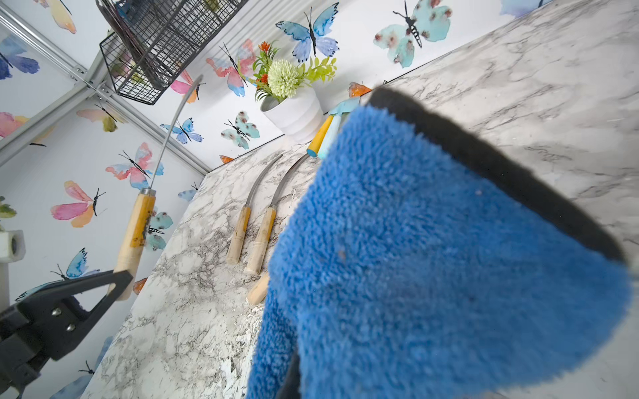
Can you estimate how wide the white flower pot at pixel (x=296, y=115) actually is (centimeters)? 11.3 cm.
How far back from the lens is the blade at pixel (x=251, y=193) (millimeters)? 549 mm.
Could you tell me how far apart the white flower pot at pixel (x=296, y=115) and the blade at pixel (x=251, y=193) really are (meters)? 0.206 m.
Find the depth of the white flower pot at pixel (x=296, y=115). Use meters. 0.479 m.
